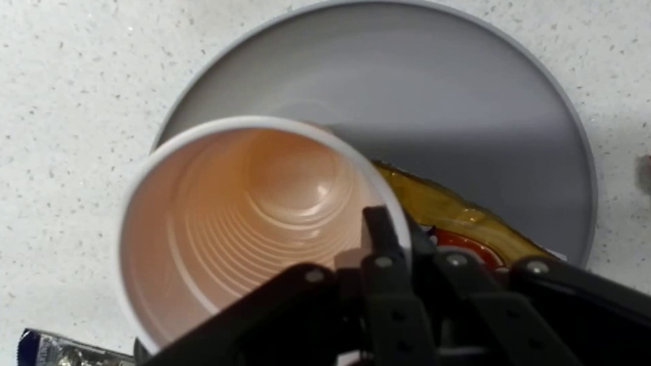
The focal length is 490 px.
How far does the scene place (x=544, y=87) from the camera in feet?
0.90

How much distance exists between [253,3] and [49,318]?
241 millimetres

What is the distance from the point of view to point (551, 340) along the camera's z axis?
89 millimetres

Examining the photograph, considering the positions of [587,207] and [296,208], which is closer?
[296,208]

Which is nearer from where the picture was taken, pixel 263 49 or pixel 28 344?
pixel 263 49

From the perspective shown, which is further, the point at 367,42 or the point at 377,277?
the point at 367,42

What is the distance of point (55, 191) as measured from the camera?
0.29 metres

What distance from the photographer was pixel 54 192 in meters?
0.29

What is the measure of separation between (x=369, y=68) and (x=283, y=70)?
0.155 feet

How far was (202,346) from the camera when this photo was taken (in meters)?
0.10

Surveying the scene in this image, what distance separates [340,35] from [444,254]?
16.4 centimetres

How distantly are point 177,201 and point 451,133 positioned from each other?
164 millimetres

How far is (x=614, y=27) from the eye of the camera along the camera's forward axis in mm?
278

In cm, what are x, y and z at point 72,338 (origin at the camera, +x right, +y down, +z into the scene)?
(-17.1, 10.5, 32.3)

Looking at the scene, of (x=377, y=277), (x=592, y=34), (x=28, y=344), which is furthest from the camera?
(x=28, y=344)

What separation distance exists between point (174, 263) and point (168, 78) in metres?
0.12

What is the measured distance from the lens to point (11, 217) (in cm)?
29.5

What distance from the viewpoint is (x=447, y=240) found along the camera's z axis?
0.917ft

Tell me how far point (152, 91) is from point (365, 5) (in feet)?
0.41

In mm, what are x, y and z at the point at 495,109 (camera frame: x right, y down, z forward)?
(95, -41, 283)

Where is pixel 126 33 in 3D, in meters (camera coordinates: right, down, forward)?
(-0.109, -0.082, 0.265)

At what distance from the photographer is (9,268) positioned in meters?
0.30

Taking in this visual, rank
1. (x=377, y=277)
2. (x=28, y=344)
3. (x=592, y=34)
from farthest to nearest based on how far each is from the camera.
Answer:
(x=28, y=344)
(x=592, y=34)
(x=377, y=277)
